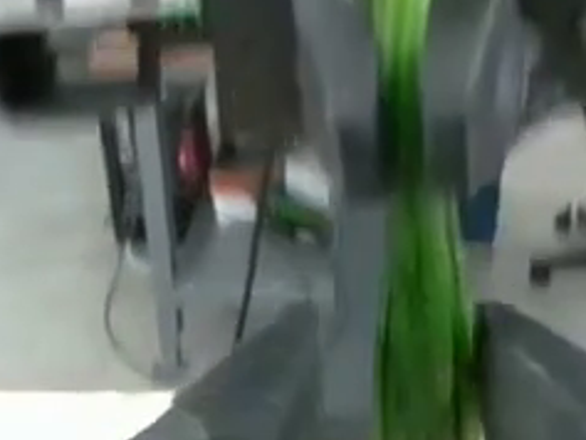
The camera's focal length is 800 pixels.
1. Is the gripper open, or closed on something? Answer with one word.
Closed
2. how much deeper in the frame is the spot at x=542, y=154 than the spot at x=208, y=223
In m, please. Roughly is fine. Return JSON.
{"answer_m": 1.0}
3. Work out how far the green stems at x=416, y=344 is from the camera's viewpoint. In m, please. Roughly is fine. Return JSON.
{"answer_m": 0.1}
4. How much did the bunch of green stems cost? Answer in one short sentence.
I can't tell the cost from the photo.
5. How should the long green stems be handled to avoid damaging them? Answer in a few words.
Gently, without crushing them
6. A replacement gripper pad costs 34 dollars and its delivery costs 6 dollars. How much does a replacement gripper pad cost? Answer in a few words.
34 dollars
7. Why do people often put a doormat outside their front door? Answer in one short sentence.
It lets people wipe dirt off their shoes before coming in.
